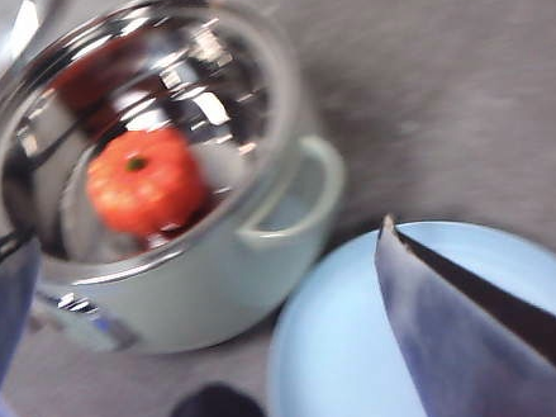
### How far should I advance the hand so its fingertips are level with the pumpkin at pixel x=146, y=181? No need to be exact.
~9 inches

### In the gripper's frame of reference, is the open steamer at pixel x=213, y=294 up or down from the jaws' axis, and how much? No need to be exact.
Down by 5 inches

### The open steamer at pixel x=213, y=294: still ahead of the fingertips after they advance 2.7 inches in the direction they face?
Yes

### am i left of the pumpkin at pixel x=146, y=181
No

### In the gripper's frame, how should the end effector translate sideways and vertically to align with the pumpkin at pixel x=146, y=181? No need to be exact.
Left by 2 inches, then down by 4 inches

